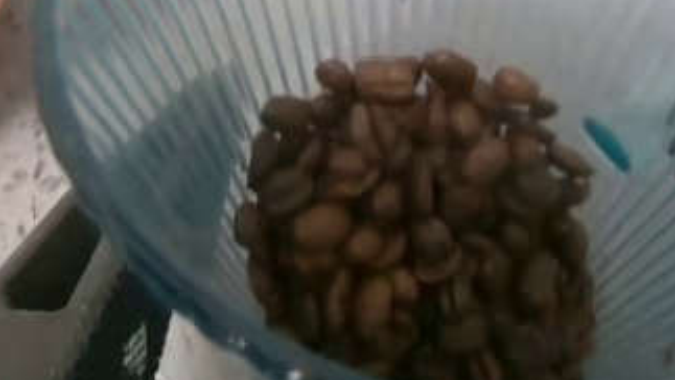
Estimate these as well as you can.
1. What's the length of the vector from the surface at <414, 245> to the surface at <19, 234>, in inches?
Close to 3.9 in.
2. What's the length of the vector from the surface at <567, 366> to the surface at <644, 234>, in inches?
Close to 1.2 in.
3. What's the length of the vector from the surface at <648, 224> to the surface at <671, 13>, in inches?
Close to 1.7 in.
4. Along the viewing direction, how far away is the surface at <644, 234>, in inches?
I'd say 5.1 in.
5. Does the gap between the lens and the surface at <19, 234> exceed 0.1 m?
Yes.
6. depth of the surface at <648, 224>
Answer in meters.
Around 0.129 m.
